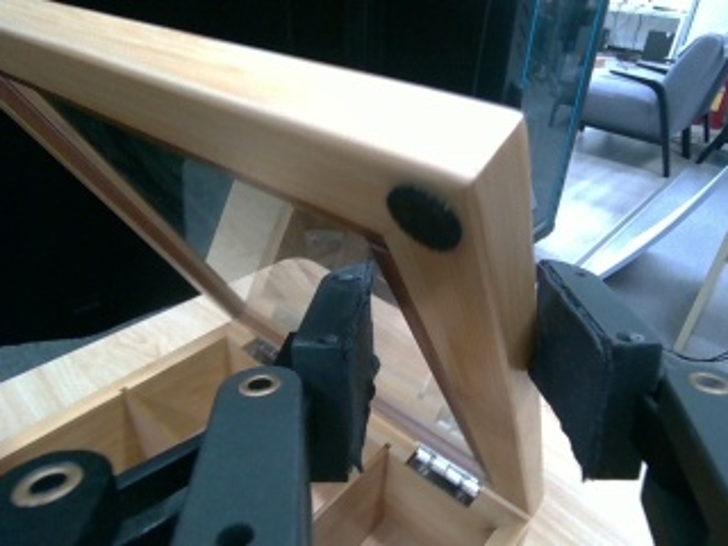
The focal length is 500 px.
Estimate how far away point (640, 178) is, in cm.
278.6
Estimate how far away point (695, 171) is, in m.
2.96
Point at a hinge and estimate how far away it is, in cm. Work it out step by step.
Location: (447, 476)
Endpoints: (415, 453), (477, 496)
Span in pixels = √((477 − 415)² + (496 − 453)²) = 75 px
Real span ≈ 3.8 cm
Depth = focal length × real span ÷ span in pixels = 500 × 3.8 ÷ 75 = 25.3 cm
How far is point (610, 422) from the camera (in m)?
0.07
